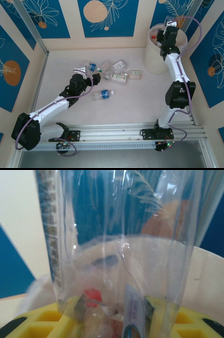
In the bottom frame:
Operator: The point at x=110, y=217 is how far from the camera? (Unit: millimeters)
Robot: 265 millimeters
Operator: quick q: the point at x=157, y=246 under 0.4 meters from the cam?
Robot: Yes
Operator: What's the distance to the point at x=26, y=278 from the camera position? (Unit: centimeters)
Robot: 33.0 centimeters
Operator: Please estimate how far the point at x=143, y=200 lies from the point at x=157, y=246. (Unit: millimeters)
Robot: 95 millimeters
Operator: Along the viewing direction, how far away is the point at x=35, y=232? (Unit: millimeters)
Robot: 262 millimeters
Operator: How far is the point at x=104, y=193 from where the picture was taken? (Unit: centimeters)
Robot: 23.8 centimeters
